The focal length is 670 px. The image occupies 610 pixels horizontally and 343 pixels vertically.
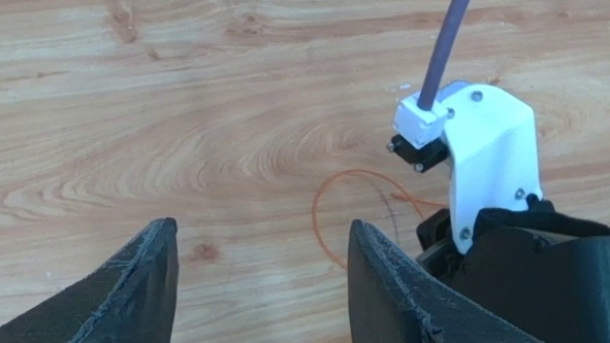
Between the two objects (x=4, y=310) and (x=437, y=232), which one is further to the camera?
(x=4, y=310)

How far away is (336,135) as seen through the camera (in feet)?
1.56

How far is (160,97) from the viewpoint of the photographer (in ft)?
1.47

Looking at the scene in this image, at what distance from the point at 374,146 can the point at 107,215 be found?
0.627ft

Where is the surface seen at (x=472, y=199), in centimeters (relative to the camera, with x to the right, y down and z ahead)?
(8.0, 1.3, 33.0)

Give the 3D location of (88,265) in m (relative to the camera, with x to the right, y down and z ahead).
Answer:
(-0.131, 0.057, 0.398)

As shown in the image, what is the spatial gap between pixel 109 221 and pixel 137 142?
0.06 metres

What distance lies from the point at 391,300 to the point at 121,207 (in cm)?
34.0

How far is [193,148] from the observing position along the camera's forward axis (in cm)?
44.2

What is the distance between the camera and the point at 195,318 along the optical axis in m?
0.41

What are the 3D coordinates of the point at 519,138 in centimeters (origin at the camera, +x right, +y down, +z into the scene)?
(10.4, -1.6, 33.1)

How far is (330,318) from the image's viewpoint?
0.43 metres

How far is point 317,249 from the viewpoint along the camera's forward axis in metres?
0.44

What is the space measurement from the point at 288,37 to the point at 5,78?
19.9 centimetres

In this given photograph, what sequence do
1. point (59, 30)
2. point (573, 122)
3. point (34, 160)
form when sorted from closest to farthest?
point (34, 160) < point (59, 30) < point (573, 122)

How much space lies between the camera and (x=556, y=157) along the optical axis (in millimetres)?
526

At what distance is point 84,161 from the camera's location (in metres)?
0.42

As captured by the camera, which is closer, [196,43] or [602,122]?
[196,43]

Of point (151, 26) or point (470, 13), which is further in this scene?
point (470, 13)

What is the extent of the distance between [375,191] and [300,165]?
0.182 ft

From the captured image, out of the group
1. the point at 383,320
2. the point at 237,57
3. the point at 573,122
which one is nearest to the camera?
the point at 383,320

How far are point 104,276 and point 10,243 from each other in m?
0.32

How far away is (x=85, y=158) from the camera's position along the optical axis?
418mm
